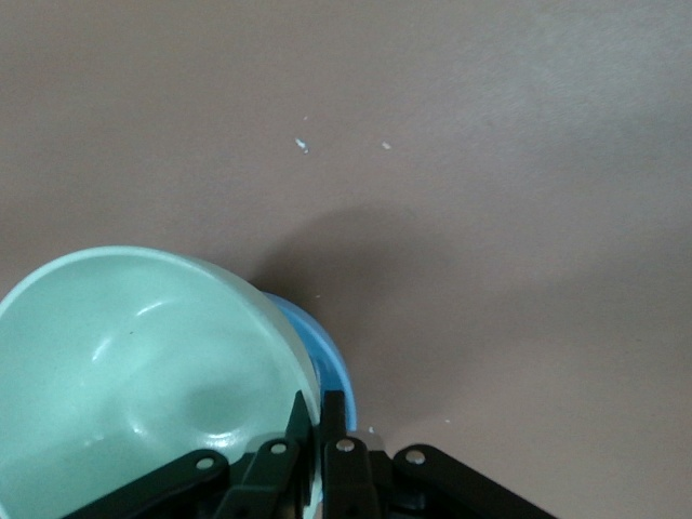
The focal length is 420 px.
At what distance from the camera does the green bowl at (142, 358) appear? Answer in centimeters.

I'd say 19.0 cm.

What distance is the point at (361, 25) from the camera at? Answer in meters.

Looks like 0.224 m.

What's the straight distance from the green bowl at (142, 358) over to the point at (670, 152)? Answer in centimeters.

28.0 cm or so.

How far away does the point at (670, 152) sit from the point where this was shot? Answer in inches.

Maybe 8.4 in.

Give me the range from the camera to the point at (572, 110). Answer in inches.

Depth: 8.6 in.

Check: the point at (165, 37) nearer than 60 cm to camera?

Yes

